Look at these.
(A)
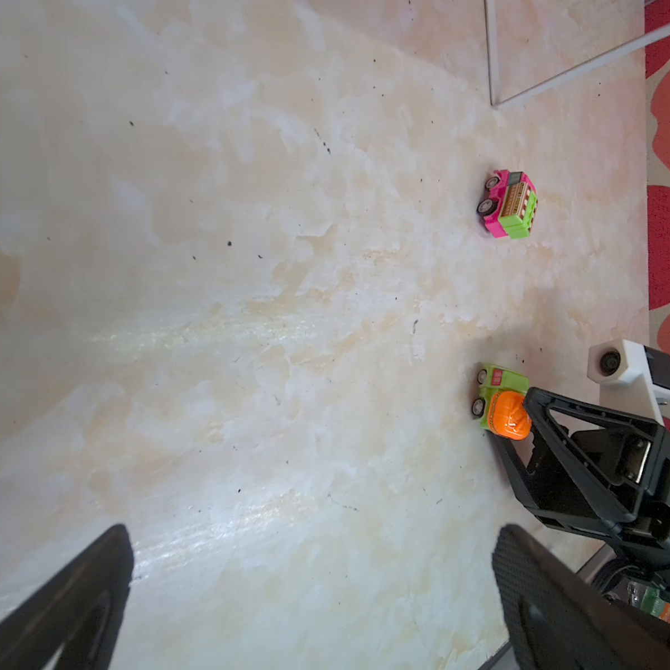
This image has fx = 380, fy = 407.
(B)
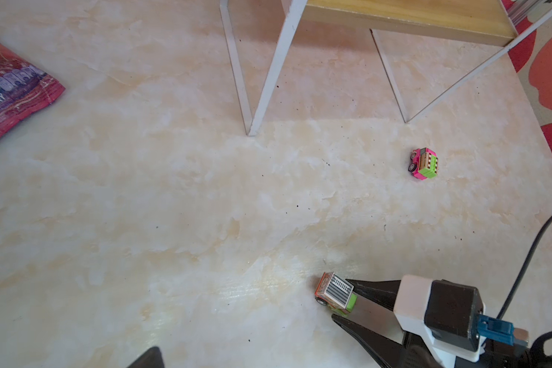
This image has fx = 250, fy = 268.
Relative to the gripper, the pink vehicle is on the right.
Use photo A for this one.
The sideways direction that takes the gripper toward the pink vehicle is right.
